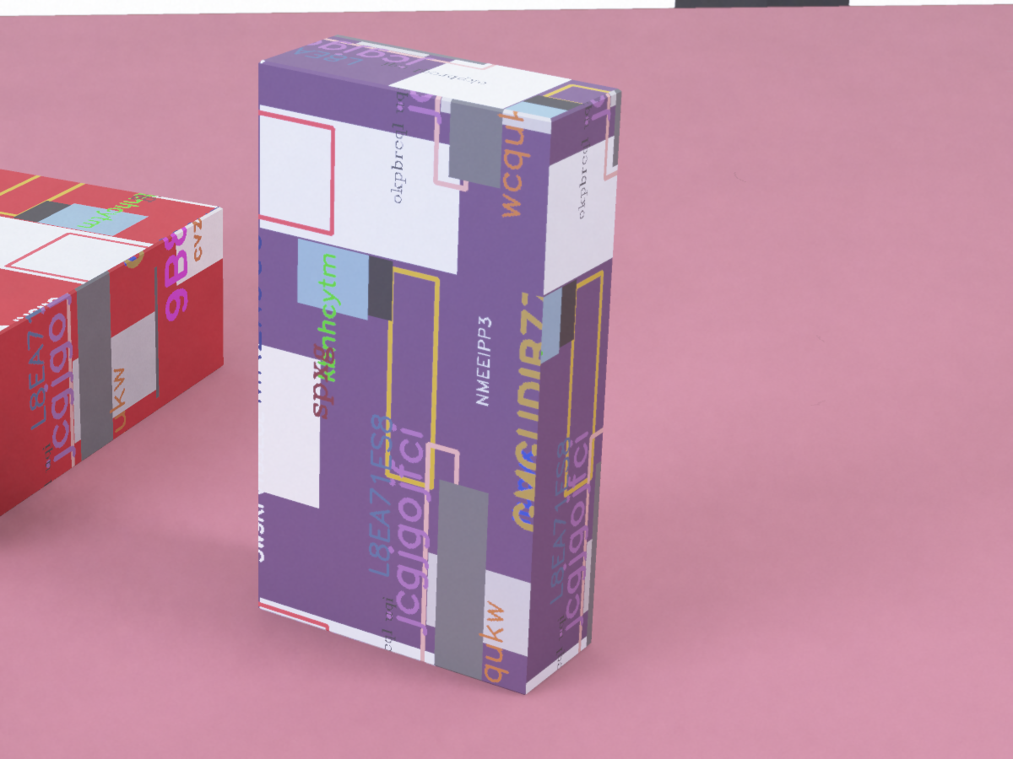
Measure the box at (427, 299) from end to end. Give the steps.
Real span: about 17.3 cm
Edges: (408, 656), (441, 54)
Apparent span = sqrt((441 - 408)^2 + (656 - 54)^2) = 603 px
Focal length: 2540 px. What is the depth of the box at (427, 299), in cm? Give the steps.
Depth = focal length * real span / apparent span = 2540 * 17.3 / 603 = 72.9 cm
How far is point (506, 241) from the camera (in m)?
0.673
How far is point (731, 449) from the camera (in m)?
0.886
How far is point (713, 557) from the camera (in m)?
0.805
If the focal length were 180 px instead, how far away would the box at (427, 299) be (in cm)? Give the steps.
Depth = focal length * real span / apparent span = 180 * 17.3 / 603 = 5.2 cm
